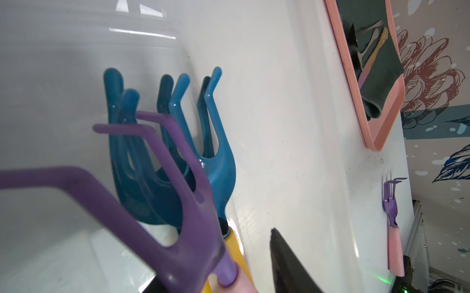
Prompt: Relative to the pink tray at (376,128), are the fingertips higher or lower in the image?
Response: Lower

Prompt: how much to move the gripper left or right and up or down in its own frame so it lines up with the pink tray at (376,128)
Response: Right by 30.9 centimeters, down by 4.5 centimeters

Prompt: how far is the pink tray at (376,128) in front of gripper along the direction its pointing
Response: 26.6 centimeters

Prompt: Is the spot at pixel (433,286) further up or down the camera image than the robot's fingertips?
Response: Down

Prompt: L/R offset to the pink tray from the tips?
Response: Right by 30.9 centimeters

